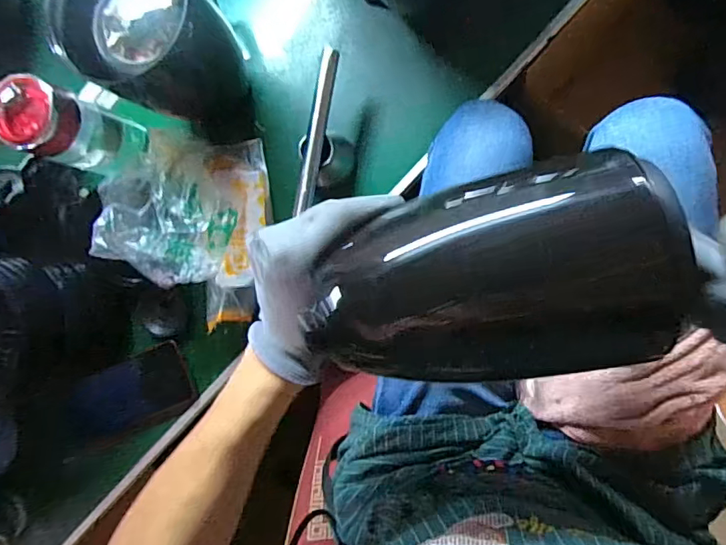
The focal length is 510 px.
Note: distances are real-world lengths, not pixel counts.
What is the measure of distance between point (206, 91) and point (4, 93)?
0.566 ft

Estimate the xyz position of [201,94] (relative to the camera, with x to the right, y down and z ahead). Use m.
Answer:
(-0.161, -0.178, 0.518)

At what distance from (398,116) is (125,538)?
465mm

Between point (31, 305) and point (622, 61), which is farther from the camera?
point (622, 61)

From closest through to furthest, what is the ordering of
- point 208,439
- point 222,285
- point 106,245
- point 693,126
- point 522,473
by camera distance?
1. point 208,439
2. point 693,126
3. point 522,473
4. point 106,245
5. point 222,285

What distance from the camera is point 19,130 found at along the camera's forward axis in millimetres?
481

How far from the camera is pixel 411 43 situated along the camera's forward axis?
56.6 cm

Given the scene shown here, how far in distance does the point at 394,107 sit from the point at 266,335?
34.0 centimetres

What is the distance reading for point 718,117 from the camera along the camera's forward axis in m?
0.84

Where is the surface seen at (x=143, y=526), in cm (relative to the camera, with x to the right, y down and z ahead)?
(-14.1, 16.4, 34.2)

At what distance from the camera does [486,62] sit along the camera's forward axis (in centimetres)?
57.3

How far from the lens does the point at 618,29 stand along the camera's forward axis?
2.877 ft

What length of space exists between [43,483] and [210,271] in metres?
0.36

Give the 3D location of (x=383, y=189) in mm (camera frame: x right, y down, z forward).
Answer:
(24, -95, 583)

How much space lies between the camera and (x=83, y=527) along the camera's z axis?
640mm

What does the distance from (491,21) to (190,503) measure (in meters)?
0.54

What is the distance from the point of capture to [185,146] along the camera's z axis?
54.7 cm

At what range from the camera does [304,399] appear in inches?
27.26

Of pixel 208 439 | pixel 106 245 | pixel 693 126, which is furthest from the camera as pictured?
pixel 106 245

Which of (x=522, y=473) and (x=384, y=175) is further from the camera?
(x=384, y=175)

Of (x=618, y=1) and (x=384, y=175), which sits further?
(x=618, y=1)

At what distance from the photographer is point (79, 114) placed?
496 mm

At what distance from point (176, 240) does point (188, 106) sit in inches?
5.63
